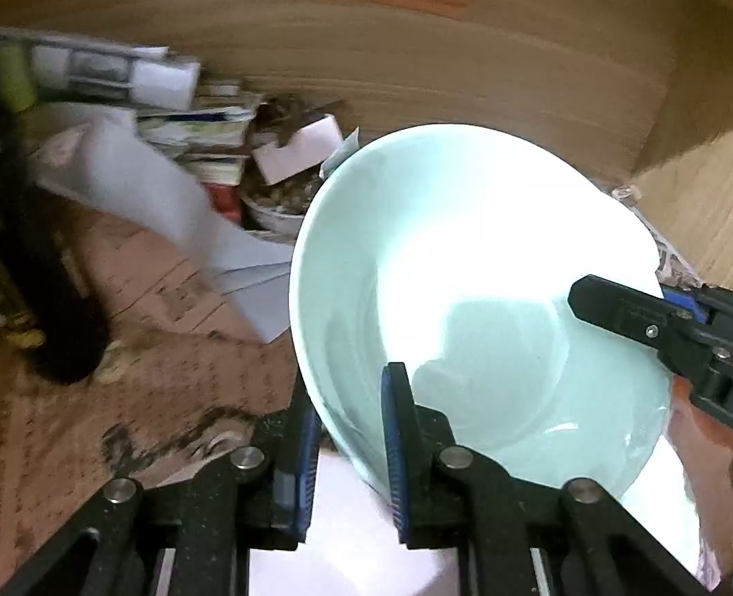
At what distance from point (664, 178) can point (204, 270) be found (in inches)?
21.52

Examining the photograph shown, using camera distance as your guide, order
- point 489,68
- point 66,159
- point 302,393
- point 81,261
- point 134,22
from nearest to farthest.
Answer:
1. point 302,393
2. point 66,159
3. point 81,261
4. point 134,22
5. point 489,68

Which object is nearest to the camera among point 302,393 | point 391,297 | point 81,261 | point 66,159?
point 302,393

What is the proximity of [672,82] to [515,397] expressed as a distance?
1.695ft

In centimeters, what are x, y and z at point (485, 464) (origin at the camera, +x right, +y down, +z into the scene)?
(2.4, 3.3, 7.7)

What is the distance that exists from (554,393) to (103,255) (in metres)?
0.270

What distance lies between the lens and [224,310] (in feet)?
0.904

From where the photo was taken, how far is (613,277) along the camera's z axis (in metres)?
0.154

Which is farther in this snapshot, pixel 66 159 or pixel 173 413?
pixel 173 413

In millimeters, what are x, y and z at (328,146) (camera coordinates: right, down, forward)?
(-31, -123, 328)

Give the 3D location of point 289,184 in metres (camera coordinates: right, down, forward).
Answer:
(-0.064, -0.095, 0.340)

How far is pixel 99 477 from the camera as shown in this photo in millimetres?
197

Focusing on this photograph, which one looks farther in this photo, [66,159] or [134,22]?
[134,22]

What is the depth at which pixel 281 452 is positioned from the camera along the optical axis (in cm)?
8.4

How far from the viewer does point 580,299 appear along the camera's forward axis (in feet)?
0.512

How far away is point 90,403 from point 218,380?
91mm

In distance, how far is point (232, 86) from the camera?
0.959 feet

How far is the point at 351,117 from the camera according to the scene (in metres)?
0.385

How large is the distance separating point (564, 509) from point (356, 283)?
4.08 inches

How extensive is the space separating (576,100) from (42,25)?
0.563 m

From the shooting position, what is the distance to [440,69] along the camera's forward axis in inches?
14.23

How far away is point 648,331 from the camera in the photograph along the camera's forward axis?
130mm

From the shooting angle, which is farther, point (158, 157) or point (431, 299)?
point (158, 157)
